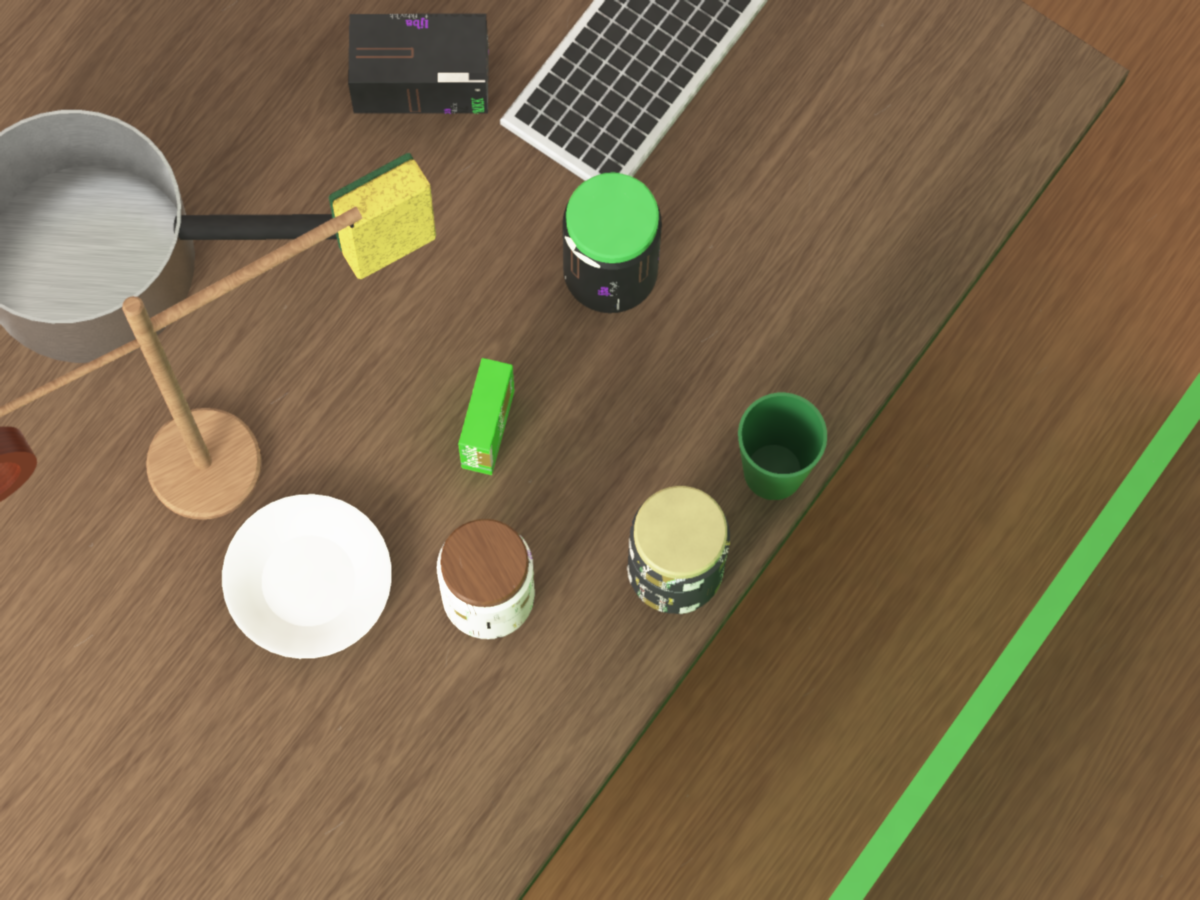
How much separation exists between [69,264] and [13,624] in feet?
1.10

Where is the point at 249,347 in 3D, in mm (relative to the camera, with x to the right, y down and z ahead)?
(-317, -93, 2465)

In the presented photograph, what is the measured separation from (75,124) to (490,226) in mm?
383

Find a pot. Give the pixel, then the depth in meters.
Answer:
(99, 232), 2.492 meters

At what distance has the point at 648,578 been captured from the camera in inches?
90.85

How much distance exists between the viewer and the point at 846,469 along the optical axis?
307.7cm

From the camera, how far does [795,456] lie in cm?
243.6

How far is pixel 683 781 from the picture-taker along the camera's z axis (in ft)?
9.75

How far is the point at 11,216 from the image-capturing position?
249.5cm

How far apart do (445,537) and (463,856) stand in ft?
0.93

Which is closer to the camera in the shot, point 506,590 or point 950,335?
point 506,590

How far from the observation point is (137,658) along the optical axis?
2381 millimetres

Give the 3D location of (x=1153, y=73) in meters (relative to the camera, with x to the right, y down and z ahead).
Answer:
(0.654, -0.445, 3.223)

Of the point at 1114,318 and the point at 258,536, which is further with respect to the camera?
the point at 1114,318

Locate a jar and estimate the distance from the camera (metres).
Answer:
[678, 549], 2.279 metres

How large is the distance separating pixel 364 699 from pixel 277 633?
95 millimetres

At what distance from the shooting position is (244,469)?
2417 millimetres

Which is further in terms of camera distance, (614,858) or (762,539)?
(614,858)

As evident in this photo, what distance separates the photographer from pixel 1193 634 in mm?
3026
